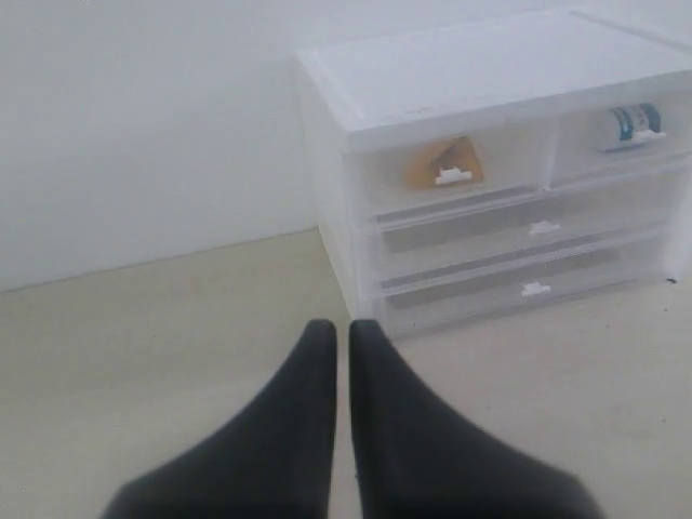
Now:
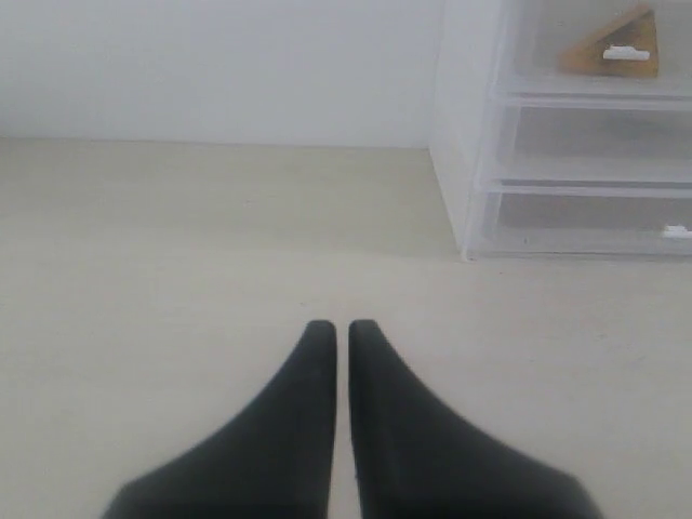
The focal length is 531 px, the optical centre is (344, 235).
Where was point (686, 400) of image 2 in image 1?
[562, 459]
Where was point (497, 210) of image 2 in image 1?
[384, 307]
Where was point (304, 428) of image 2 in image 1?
on the gripper
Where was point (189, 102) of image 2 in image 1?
[74, 239]
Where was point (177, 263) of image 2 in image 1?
[99, 433]
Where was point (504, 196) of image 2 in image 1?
[386, 297]
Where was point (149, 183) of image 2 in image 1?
[52, 338]
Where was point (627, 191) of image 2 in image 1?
[486, 268]
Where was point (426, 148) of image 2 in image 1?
[316, 227]
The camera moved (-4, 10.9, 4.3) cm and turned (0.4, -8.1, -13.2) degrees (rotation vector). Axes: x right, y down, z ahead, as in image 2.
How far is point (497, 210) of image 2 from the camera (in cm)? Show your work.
Match in image 1: (384, 307)
Lens distortion: small
With the camera's turn undone = (384, 307) rotated by (-0.4, 8.1, 13.2) degrees = (442, 328)
Disparity in y = 328 − 210 = 118 px
Pixels from centre = 328 − 235 = 93 px
Depth = (focal length × move down − pixels from centre × move ahead) ÷ disparity = (531 × 10.9 − 93 × 4.3) ÷ 118 = (5787.9 − 399.9) ÷ 118 = 5388 ÷ 118 = 45.7 cm
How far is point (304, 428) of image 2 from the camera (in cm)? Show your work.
Match in image 1: it moves with the camera, so can't triangulate
Depth by eye ≈ 7.1 cm
